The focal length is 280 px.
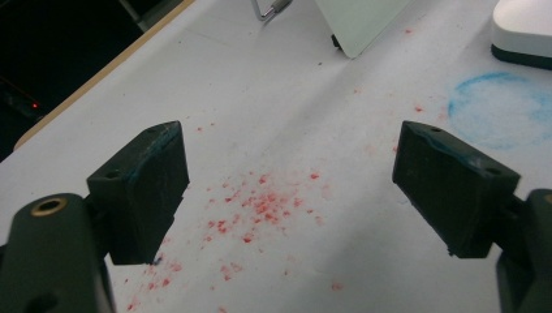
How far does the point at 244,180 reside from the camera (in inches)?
7.10

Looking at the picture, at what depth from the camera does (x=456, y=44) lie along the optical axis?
17.4cm

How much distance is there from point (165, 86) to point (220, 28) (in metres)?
0.093

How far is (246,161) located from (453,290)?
129 mm

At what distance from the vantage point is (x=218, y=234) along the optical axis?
165 millimetres

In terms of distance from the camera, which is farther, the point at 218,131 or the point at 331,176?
the point at 218,131

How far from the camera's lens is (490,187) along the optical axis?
0.065 meters

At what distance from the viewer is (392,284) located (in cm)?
11.7

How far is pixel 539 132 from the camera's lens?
12.8cm

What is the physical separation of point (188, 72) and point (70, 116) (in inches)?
6.86

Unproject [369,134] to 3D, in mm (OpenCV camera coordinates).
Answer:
(54, -13, 163)

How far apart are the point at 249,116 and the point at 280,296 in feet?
0.418

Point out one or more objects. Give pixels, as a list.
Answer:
- smudged blue ring (501,110)

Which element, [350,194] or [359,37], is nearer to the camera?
[350,194]

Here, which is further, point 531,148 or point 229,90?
point 229,90

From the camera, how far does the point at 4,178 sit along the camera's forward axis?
32.1cm

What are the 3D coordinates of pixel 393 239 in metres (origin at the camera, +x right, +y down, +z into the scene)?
(0.053, 0.037, 0.127)

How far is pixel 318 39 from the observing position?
0.233 meters
